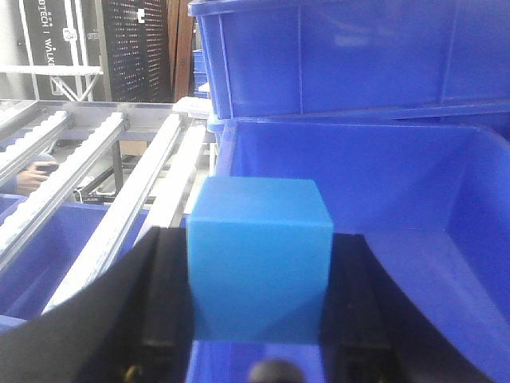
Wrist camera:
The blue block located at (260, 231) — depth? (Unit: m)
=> 0.094 m
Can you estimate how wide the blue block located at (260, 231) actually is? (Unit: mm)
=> 35 mm
